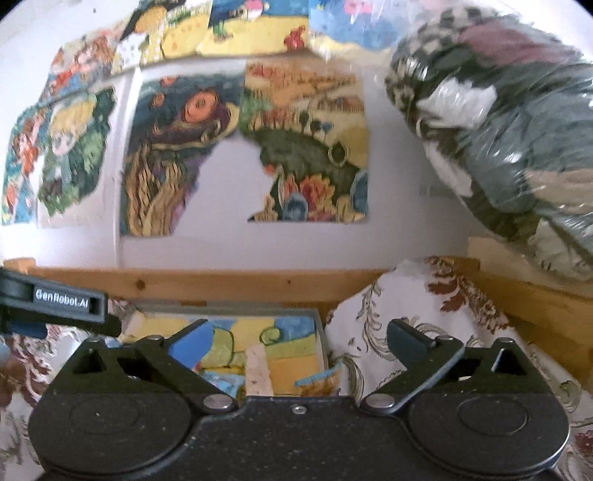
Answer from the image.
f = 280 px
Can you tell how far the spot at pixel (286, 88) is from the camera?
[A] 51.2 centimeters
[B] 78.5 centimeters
[A]
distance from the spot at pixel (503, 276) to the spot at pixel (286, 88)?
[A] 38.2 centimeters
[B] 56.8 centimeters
[B]
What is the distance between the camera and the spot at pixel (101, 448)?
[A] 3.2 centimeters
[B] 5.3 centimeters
[A]
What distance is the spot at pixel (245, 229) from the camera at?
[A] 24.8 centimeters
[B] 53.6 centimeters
[B]
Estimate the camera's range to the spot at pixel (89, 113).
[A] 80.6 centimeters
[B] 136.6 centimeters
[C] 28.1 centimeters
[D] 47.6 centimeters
[D]
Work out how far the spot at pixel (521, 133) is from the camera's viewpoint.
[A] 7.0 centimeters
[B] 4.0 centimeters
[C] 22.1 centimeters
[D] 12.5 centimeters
[C]
